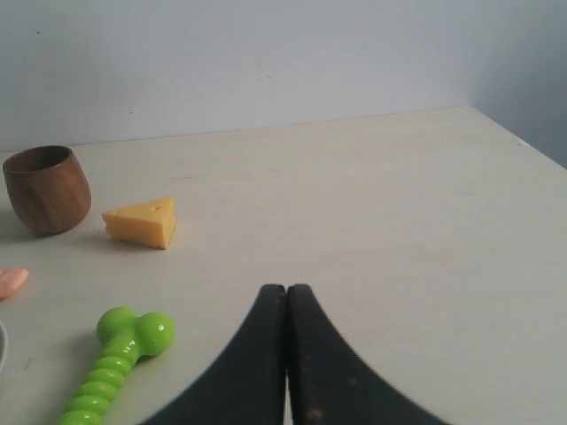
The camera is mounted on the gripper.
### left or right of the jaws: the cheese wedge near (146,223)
left

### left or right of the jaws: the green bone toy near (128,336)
left

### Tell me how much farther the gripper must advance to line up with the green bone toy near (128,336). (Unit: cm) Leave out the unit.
15.6

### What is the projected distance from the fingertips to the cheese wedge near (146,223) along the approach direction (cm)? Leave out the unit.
28.9

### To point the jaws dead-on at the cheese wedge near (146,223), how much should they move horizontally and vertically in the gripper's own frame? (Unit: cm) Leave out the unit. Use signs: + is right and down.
(-13.0, 10.0)

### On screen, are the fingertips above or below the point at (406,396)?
above

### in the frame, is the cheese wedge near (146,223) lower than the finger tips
no

